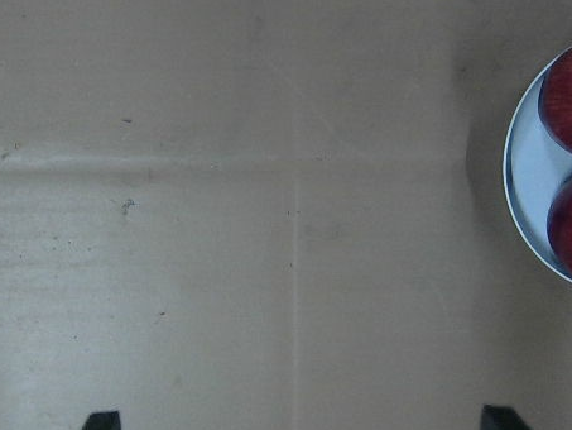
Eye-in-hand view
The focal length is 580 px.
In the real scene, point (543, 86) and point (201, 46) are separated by twenty-three centimetres, point to point.
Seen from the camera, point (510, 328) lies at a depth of forty-three centimetres.
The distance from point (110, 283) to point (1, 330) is nine centimetres.
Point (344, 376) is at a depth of forty-three centimetres.
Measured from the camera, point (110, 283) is forty-two centimetres away.
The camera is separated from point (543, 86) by thirty-nine centimetres.
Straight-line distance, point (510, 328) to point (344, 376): thirteen centimetres.
